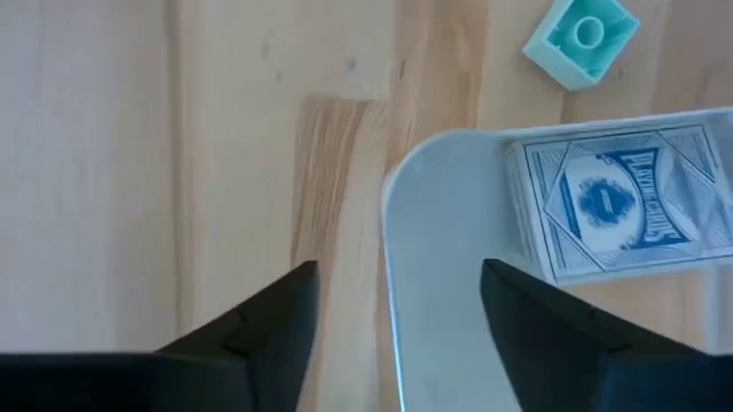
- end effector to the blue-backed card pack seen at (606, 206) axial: 5.3 cm
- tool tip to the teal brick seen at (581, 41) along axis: 8.1 cm
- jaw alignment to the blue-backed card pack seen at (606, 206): 9.2 cm to the right, 0.2 cm up
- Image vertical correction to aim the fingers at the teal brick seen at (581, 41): up
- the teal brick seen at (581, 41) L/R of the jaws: right
